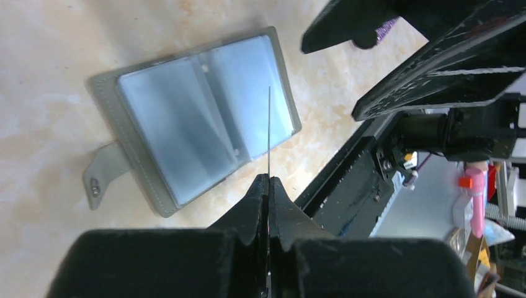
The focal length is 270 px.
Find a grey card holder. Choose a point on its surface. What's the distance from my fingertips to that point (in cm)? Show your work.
Where the fingertips would meet: at (267, 184), depth ≈ 14.9 cm
Grey card holder: at (183, 102), depth ≈ 19.2 cm
Forward = object depth − fingertip depth = 19.2 − 14.9 = 4.3 cm
Right of the fingertips ≈ -6.0 cm
Down from the fingertips ≈ -5.3 cm
Straight-line distance = √(forward² + right² + down²) = √(4.3² + (-6.0)² + (-5.3)²) = 9.1 cm
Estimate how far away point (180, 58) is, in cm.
19.4
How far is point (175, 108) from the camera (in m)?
0.19
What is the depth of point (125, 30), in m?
0.17
